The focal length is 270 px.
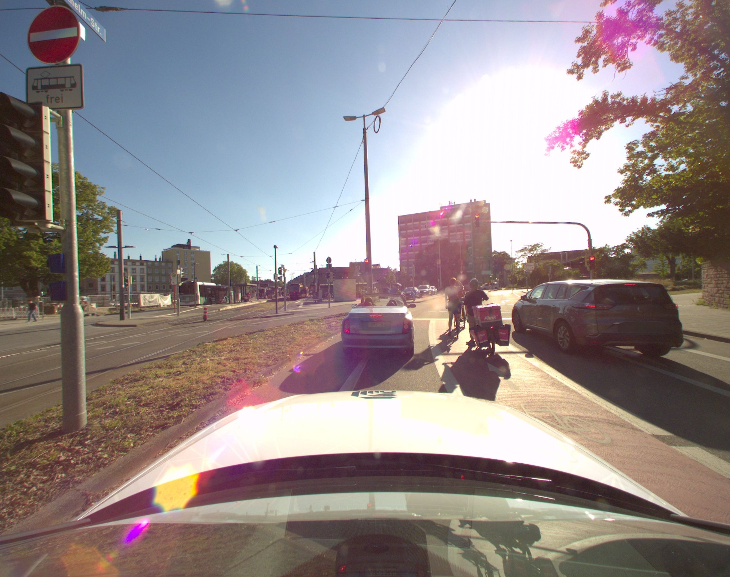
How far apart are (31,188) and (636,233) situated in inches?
2492

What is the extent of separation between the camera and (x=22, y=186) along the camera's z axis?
8.22ft

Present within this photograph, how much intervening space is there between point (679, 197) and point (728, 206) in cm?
226

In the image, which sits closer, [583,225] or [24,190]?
[24,190]

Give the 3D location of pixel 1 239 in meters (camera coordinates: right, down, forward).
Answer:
(-40.44, -5.14, 30.00)

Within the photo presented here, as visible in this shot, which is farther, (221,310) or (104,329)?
(221,310)

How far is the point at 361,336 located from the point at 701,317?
13700 mm

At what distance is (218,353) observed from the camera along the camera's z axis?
20.7 ft

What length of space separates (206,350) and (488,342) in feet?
22.5

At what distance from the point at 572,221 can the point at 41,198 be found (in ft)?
69.4

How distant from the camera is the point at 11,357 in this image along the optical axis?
7545mm

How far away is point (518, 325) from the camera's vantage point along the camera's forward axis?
885 centimetres

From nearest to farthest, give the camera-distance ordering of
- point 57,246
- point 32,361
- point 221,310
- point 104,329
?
point 32,361
point 104,329
point 221,310
point 57,246

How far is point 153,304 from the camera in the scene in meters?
35.9

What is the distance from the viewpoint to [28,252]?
3151cm

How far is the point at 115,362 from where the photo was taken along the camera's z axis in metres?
6.62

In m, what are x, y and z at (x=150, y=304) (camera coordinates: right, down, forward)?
(-28.39, 2.23, 35.30)

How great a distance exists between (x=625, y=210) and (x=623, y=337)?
9345mm

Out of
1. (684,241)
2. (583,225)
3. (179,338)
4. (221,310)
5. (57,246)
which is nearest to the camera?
(179,338)

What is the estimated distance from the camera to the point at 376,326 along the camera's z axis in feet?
19.3

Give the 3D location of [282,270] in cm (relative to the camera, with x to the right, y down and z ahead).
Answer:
(-708, -126, 2196)

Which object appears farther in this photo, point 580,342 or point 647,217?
point 647,217

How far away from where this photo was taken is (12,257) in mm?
32924
